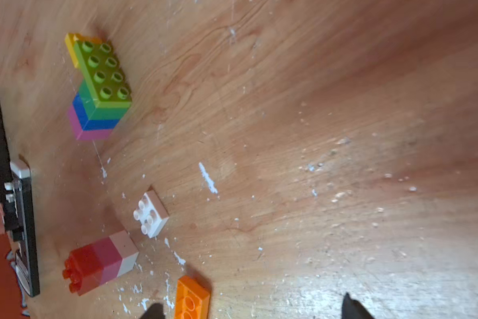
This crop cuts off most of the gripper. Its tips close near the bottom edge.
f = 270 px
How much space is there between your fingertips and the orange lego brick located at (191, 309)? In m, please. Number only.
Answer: 0.169
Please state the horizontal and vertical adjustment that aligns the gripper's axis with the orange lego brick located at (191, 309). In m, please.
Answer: left by 0.057, down by 0.127
